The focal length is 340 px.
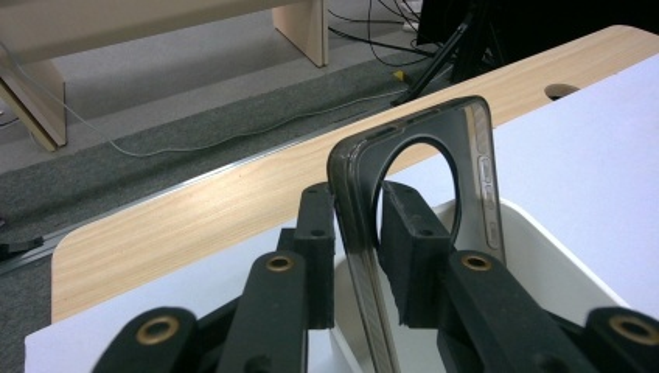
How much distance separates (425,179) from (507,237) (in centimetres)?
15.1

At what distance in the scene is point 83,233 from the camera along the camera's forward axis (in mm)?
287

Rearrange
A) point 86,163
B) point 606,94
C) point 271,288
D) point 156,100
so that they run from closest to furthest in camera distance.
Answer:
point 271,288
point 606,94
point 86,163
point 156,100

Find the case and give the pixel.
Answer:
(420, 193)

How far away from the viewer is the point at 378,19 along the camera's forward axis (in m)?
2.009

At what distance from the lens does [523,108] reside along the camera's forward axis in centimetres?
38.9

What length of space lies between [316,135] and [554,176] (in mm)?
1125

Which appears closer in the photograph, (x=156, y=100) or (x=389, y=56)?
(x=156, y=100)

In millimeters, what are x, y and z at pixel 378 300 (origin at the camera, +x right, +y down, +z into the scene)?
(15, 35, 103)

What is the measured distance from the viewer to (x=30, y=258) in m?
1.047

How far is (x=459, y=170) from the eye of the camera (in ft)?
0.417

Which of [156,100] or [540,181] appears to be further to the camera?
[156,100]

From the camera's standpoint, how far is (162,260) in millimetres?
269

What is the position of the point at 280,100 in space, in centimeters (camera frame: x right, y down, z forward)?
(-22.1, -39.4, 153.4)

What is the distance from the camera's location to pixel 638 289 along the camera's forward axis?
0.223 m

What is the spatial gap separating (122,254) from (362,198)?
0.256 m

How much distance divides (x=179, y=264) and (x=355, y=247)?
8.30 inches

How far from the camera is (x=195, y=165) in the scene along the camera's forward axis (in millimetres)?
1283
